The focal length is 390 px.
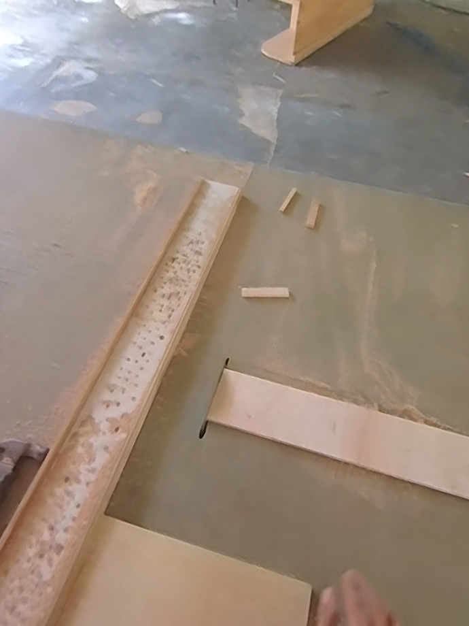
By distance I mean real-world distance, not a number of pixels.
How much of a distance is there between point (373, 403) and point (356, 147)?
1.923m

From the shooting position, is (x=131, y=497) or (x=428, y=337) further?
(x=428, y=337)

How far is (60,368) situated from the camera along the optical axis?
0.707m

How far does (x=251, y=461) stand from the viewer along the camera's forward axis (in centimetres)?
64.6

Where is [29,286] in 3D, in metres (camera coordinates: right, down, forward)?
(-0.425, -0.054, 0.819)

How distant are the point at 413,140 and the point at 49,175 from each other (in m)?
2.142

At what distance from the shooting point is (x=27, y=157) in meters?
1.073

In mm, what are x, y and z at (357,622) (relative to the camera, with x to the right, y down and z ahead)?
(142, 359, 459)

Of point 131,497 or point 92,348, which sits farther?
point 92,348

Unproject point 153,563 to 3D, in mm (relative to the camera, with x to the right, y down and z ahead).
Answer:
(-111, 345, 546)

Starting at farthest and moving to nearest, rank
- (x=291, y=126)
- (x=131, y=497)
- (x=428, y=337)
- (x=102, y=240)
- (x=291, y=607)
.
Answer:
(x=291, y=126), (x=102, y=240), (x=428, y=337), (x=131, y=497), (x=291, y=607)

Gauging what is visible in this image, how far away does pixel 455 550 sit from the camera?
0.593 m

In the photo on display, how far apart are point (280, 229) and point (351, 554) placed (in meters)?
0.658

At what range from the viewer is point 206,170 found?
1025 millimetres

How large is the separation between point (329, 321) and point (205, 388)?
287 mm

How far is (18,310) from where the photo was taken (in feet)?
2.578

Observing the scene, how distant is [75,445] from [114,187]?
2.093 ft

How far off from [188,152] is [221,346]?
1.944ft

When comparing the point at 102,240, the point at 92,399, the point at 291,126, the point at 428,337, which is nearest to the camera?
the point at 92,399

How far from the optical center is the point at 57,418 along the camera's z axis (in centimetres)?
66.7

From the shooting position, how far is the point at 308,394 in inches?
27.90

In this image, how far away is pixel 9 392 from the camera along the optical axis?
681 millimetres

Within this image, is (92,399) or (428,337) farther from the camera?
(428,337)
